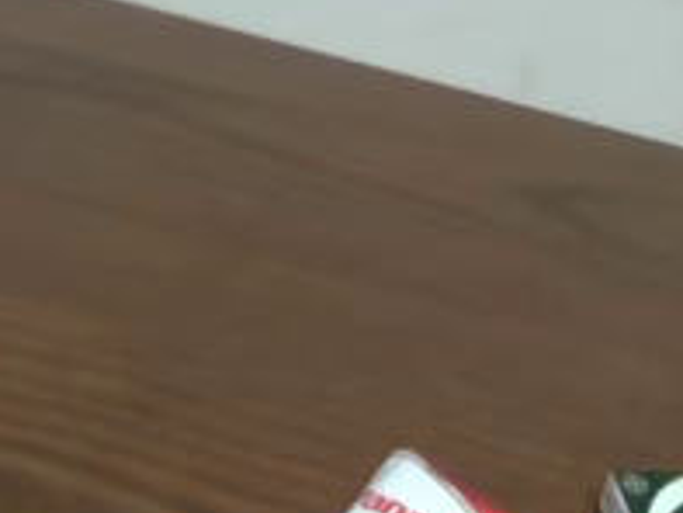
Can you tell how far the point at (x=448, y=507) is from the camera? Answer: ~30.3 centimetres
Judging by depth only, is the point at (x=150, y=105) nearer to the viewer than the point at (x=5, y=237)? Answer: no
What's the depth of the point at (x=604, y=452) in this frame? Answer: ~38.9 centimetres
The point at (x=338, y=233) — depth? Answer: ~49.6 centimetres
